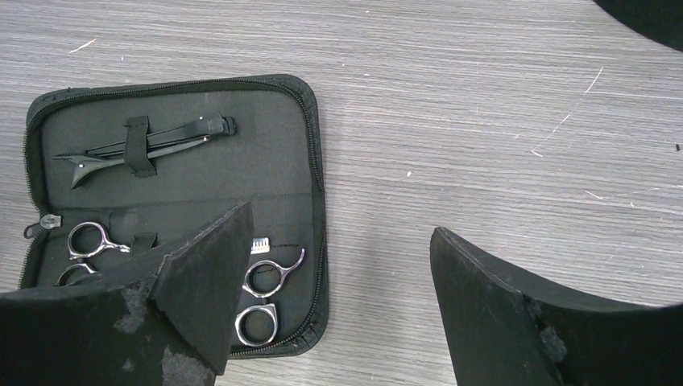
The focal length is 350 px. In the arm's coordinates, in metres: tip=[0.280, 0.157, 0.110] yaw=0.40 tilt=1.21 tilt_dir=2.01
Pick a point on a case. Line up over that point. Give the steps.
Case: at (185, 172)
Spot straight below the gripper: (351, 263)
Offset right in the picture ≈ -0.121 m
Offset up in the picture ≈ 0.064 m
Picture right, in the arm's axes = (cos(yaw), sin(yaw)) = (cos(0.40), sin(0.40)) = (0.921, 0.389)
Picture up, in the arm's axes = (-sin(yaw), cos(yaw)) = (-0.389, 0.921)
Move = offset right × picture right + offset up × picture up = -0.121 × (0.921, 0.389) + 0.064 × (-0.389, 0.921) = (-0.136, 0.012) m
New position = tip + move = (0.280, 0.157) + (-0.136, 0.012) = (0.144, 0.169) m
Length of the move = √((-0.136)² + 0.012²) = 0.137 m
Lined up before moving (within 0.02 m)? 0.137 ≥ 0.02, so no
